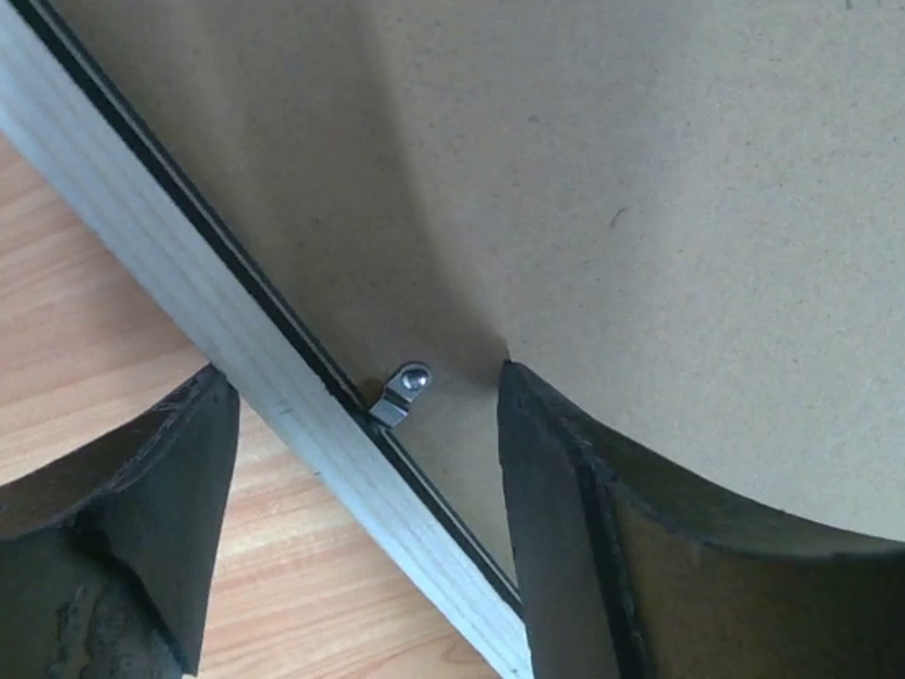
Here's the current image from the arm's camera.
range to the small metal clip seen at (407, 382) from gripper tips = 0.009 m
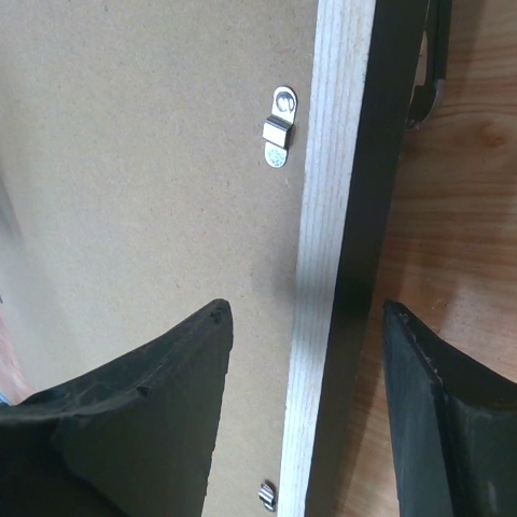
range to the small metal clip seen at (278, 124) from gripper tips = 0.058 m
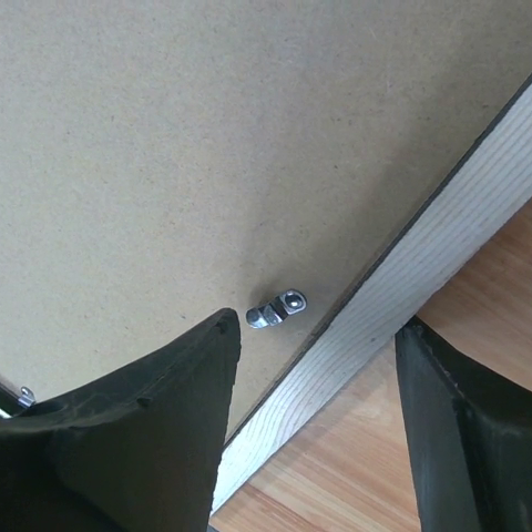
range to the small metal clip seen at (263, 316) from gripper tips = 0.023 m
